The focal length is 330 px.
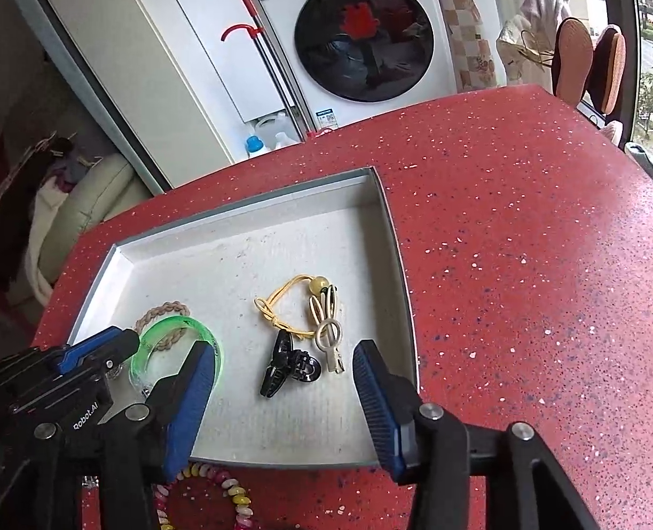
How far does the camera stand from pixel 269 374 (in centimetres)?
18.3

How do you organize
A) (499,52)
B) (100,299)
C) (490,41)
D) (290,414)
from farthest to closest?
(490,41) > (499,52) > (100,299) > (290,414)

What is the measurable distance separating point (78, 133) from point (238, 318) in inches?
53.09

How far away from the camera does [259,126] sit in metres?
1.247

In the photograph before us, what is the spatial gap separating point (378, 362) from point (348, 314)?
108 millimetres

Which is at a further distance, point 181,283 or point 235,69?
point 235,69

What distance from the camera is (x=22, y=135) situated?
1.023 meters

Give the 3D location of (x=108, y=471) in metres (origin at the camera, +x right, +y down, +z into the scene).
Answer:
(-0.045, 0.045, 0.048)

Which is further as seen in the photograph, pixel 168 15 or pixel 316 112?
pixel 316 112

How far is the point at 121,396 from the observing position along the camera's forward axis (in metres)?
0.215

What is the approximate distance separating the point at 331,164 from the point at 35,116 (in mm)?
1632

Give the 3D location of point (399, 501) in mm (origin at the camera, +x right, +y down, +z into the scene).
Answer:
(42, 120, 133)

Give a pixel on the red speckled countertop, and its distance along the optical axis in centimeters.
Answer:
(532,249), 20.3 centimeters

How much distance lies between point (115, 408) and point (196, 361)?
0.185 meters

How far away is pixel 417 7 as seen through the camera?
843 millimetres

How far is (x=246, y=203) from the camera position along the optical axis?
27.9 cm

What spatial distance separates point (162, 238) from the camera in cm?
30.7

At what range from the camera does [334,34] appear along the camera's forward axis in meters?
0.931
